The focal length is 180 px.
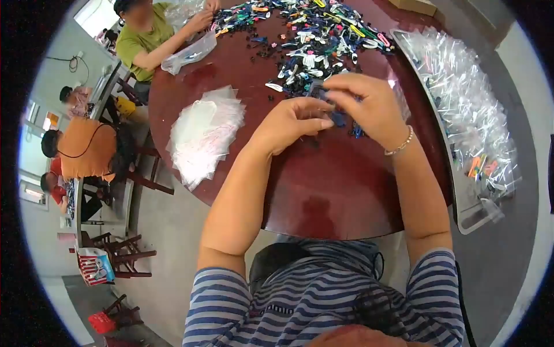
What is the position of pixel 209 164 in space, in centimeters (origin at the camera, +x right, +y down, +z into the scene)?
(-17.6, -1.9, 34.9)

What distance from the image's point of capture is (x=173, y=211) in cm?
112.8

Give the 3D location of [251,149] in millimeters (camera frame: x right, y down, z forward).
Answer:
(-61, -37, 262)

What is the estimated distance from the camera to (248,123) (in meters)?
0.365

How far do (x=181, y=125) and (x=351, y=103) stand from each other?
1.277ft

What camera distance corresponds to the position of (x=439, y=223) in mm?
219

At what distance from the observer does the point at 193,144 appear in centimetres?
35.6

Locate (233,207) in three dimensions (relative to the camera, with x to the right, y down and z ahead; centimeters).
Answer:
(-9.5, 5.4, 27.1)

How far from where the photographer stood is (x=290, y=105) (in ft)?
0.861

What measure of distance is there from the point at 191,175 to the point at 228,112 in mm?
165

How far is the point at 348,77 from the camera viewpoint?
199mm

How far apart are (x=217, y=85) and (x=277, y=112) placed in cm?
27.5

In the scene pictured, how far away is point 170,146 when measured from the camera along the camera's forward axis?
0.370 m

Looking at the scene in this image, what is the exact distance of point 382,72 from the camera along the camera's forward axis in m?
0.419

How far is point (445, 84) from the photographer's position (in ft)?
0.970
